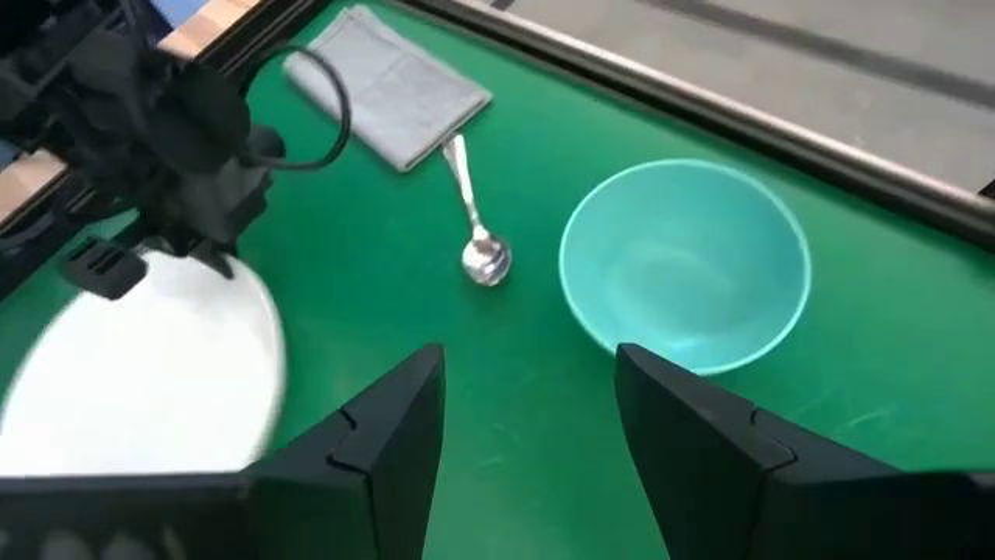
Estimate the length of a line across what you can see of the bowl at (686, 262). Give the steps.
Physical size: about 14.5 cm
Opposite edges: (565, 231), (807, 295)
Size in pixels = sqrt((807 - 565)^2 + (295 - 231)^2) = 250 px
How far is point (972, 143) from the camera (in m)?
1.367
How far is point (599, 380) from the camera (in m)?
0.364
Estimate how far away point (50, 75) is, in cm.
26.2
